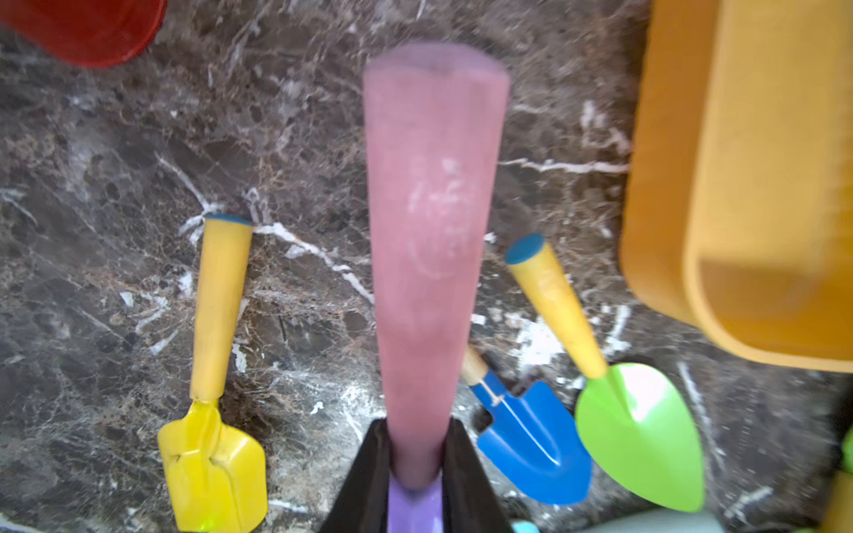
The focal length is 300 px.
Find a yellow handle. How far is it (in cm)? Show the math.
Position in the image: (226, 241)
Endpoints: (204, 401), (230, 216)
Size in pixels = √((230 - 204)² + (401 - 216)²) = 187 px
Real size ≈ 10.1 cm
Distance from the camera = focal length · real size / size in pixels = 300 · 10.1 / 187 = 16.2 cm
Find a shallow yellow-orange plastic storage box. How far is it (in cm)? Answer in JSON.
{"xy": [739, 232], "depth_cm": 20.1}
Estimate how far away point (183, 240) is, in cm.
19.3
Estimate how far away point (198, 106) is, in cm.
18.7
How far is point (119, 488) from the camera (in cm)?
20.3
